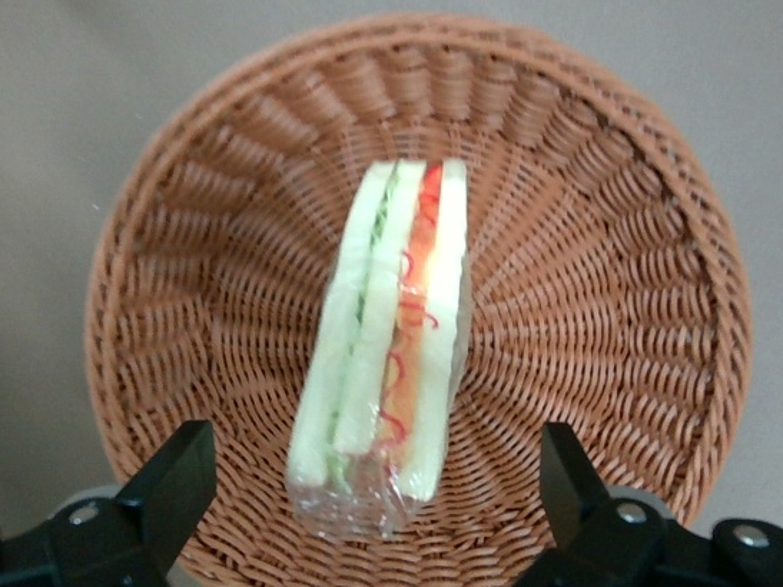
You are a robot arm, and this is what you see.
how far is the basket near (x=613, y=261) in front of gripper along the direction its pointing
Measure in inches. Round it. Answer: 5 in
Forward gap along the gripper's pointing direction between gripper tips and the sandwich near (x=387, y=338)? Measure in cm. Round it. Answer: 3 cm
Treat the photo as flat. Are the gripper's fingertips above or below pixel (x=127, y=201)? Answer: Below
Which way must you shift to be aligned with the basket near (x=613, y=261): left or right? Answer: Right
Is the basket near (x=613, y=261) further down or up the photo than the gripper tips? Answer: Up
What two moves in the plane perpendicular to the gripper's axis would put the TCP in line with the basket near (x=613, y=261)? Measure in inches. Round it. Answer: 4 in to the right, 1 in up
